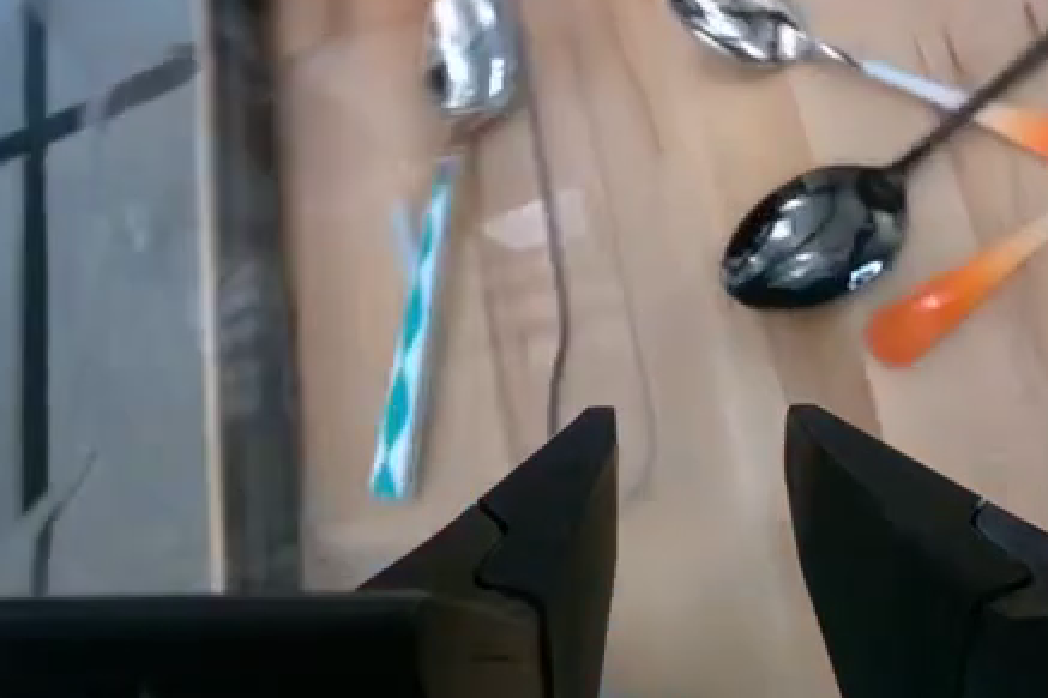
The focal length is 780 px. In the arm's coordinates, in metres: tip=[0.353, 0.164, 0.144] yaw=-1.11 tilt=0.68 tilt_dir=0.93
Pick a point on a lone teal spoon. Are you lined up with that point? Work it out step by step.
Lone teal spoon: at (440, 205)
Going straight down, the gripper lands at: (828, 477)
Error right in the picture ≈ -0.143 m
Error up in the picture ≈ 0.107 m
Picture right, in the arm's axes = (cos(yaw), sin(yaw)) = (cos(-1.11), sin(-1.11)) = (0.445, -0.896)
Picture up, in the arm's axes = (-sin(yaw), cos(yaw)) = (0.896, 0.445)
Move = error right · picture right + error up · picture up = -0.143 · (0.445, -0.896) + 0.107 · (0.896, 0.445) = (0.032, 0.176) m
New position = tip + move = (0.353, 0.164) + (0.032, 0.176) = (0.385, 0.340) m
Length of the move = √(0.032² + 0.176²) = 0.179 m
Lined up (within 0.02 m)? 0.179 ≥ 0.02, so no
